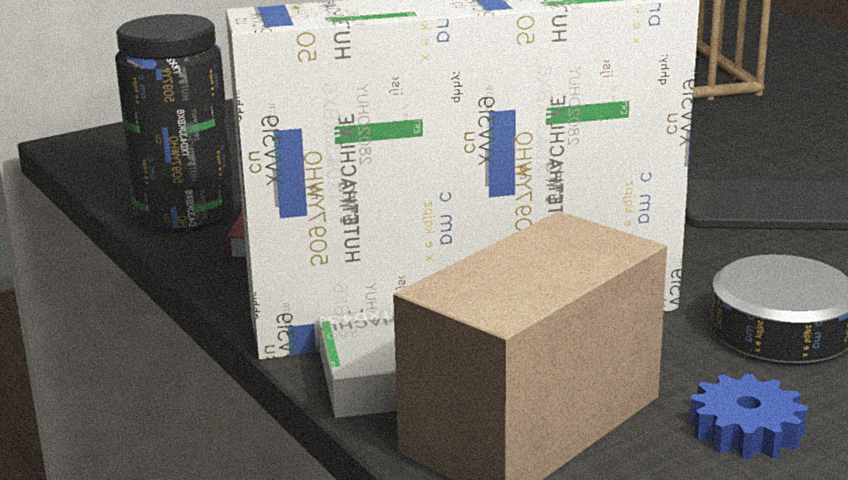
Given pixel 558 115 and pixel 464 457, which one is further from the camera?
pixel 558 115

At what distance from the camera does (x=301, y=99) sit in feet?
2.378

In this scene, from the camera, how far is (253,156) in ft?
2.404

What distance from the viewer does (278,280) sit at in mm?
767

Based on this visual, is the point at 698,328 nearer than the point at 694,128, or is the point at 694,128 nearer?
the point at 698,328

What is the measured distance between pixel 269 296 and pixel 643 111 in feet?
0.800

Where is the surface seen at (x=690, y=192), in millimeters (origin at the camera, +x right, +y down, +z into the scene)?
(199, -36, 985)

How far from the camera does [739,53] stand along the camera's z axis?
1.244 metres

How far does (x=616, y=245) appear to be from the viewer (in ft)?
2.290

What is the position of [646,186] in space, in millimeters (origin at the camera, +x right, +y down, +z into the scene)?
(133, -32, 791)

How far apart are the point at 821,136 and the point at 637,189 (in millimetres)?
386

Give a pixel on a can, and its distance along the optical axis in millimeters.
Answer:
(781, 309), 755 millimeters

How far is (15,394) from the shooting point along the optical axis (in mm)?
2426

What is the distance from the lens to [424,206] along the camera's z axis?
2.514ft

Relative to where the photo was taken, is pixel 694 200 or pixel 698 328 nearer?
pixel 698 328

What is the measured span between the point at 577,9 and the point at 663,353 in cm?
20.9

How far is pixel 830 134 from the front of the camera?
1115 millimetres

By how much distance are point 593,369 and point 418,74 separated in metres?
0.191
